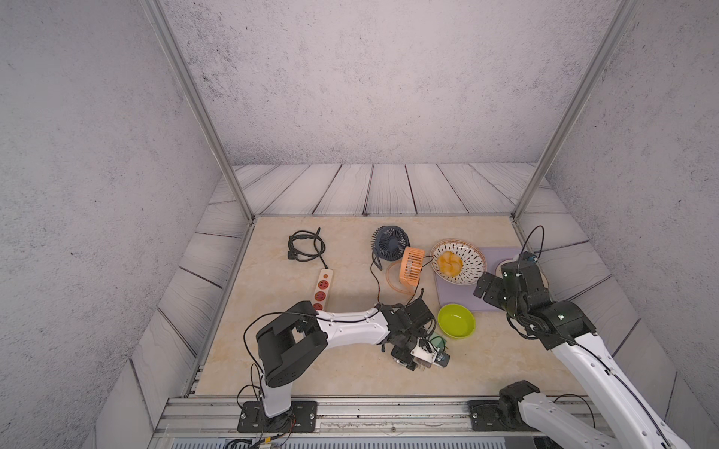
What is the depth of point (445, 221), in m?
1.22
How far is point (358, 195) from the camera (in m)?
1.20
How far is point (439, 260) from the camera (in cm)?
103.4
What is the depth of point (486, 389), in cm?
79.4
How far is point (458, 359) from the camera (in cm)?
84.8
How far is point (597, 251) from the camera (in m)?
0.85
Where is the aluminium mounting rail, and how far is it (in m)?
(434, 417), 0.759 m
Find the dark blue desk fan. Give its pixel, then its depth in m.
(389, 243), 1.019 m
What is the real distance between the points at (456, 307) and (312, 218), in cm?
69.6
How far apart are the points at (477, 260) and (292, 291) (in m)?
0.69
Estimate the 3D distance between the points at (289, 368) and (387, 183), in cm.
83.7
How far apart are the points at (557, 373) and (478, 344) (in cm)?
22.4
